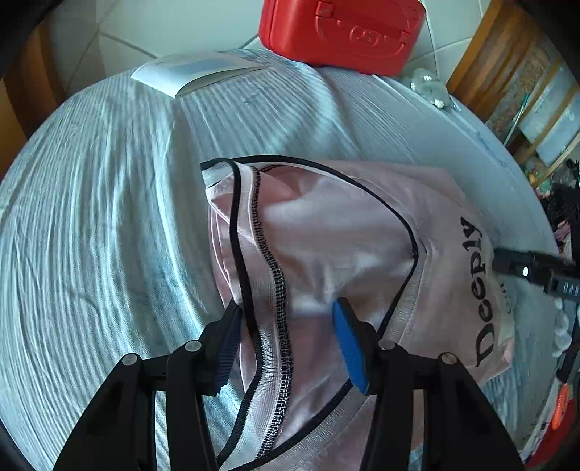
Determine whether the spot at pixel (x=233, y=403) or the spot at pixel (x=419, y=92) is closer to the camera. the spot at pixel (x=233, y=403)
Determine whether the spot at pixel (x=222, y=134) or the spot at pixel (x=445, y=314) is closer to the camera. the spot at pixel (x=445, y=314)
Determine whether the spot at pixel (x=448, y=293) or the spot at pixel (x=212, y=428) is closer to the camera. the spot at pixel (x=212, y=428)
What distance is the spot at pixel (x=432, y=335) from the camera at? around 113 millimetres
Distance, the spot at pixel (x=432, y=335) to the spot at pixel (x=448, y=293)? around 33 millimetres
